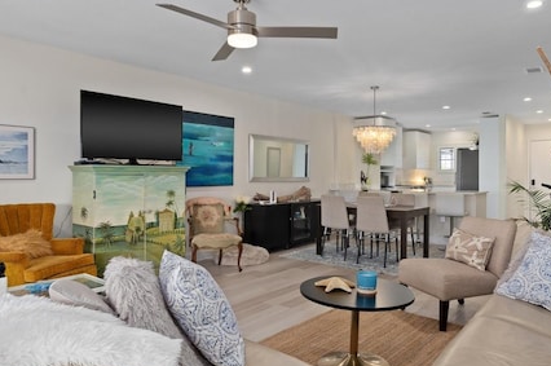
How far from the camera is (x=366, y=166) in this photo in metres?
9.14

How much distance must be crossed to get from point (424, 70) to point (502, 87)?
5.09 feet

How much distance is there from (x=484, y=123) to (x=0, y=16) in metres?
7.98

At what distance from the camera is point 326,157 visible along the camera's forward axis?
8.00 metres

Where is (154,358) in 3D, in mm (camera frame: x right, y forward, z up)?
(-335, 1130, -493)

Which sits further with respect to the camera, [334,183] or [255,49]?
[334,183]

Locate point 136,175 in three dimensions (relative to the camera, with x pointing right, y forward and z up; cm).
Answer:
(-146, 430, 8)

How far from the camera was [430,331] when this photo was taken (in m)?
3.08

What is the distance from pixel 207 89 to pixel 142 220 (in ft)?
7.39

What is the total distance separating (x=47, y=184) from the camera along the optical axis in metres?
4.21

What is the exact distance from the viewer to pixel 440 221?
6.91 meters

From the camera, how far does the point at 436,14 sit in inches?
118

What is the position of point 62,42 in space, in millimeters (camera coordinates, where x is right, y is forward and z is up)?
(-2063, 3991, 1377)

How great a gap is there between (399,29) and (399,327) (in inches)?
98.8

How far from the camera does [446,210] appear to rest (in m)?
6.69

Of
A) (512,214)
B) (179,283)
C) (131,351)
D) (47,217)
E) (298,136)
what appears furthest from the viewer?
(512,214)

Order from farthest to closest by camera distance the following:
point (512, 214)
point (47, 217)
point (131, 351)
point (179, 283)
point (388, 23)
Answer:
point (512, 214)
point (47, 217)
point (388, 23)
point (179, 283)
point (131, 351)

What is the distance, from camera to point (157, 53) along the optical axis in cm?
430

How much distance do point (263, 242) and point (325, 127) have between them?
9.86 feet

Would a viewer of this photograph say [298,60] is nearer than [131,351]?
No

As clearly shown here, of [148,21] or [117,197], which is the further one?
[117,197]

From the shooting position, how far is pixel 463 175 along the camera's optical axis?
10066 millimetres

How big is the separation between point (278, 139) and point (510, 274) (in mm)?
4789
